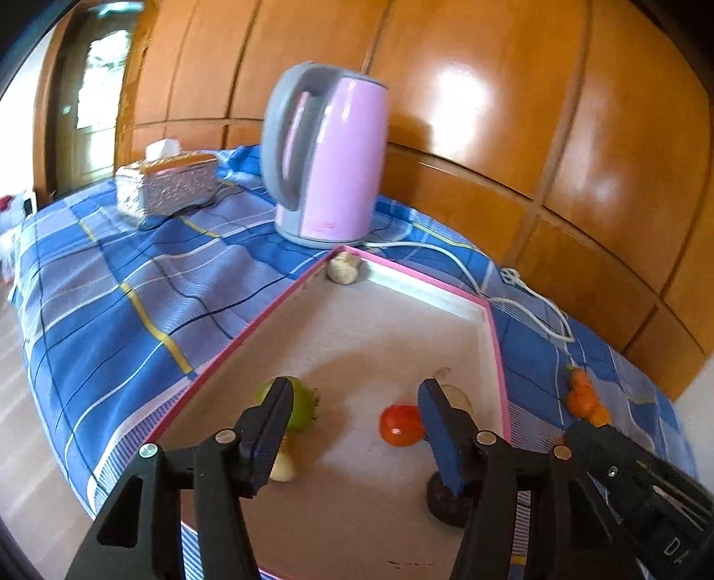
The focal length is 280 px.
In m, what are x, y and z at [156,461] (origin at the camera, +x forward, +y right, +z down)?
(0.054, -0.057, 0.043)

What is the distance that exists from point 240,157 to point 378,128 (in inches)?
17.62

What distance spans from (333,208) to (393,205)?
0.639ft

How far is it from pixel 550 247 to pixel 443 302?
309 mm

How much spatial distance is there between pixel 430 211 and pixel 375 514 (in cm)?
49.0

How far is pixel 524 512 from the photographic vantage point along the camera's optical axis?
0.422 ft

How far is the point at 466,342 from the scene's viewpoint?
266 mm

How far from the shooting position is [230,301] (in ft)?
0.752

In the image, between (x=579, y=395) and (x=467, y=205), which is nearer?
(x=579, y=395)

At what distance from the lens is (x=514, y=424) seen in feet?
0.654

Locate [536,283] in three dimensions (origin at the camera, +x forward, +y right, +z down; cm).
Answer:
(45.2, 35.7, -5.2)

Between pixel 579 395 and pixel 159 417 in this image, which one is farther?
pixel 579 395

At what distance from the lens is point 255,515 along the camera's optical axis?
0.343ft

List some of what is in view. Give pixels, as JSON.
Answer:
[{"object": "doorway", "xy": [96, 111]}]

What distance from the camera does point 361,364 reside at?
21.1 cm

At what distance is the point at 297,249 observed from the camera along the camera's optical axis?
345mm

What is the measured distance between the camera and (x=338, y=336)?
0.752ft

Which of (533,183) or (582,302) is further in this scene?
(582,302)
